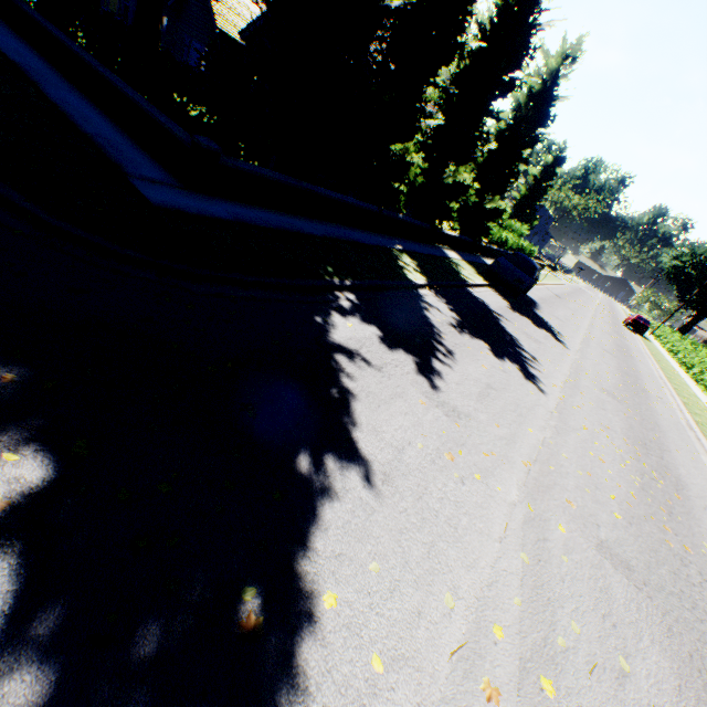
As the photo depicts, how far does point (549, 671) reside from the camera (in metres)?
2.68

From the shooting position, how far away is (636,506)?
18.3ft

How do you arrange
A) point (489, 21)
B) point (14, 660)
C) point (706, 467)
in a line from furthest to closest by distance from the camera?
point (489, 21) → point (706, 467) → point (14, 660)

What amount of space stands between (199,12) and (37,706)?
2709cm

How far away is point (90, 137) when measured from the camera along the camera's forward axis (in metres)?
6.62

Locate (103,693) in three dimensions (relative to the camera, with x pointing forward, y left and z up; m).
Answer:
(1.58, 1.12, -1.52)

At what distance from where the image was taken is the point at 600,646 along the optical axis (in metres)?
3.09

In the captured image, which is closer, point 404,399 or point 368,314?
point 404,399

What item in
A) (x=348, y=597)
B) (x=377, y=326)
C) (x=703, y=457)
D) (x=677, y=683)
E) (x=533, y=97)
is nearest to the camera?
(x=348, y=597)

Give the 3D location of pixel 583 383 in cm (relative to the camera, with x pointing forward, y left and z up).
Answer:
(1008, -657, -87)

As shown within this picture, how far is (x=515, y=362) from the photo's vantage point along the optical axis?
853 cm

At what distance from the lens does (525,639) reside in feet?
9.17

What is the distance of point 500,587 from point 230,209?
748 cm

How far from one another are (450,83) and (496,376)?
1332 cm

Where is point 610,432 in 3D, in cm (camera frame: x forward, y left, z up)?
(782, -568, -175)

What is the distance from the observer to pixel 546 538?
3902mm

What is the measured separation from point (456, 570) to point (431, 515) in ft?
1.61

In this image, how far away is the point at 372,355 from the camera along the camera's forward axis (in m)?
5.39

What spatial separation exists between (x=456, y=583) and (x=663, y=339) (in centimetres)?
4943

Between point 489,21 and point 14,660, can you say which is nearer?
point 14,660

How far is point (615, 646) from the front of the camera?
3.18 m

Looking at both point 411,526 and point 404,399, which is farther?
point 404,399

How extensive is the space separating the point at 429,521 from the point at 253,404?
1977mm
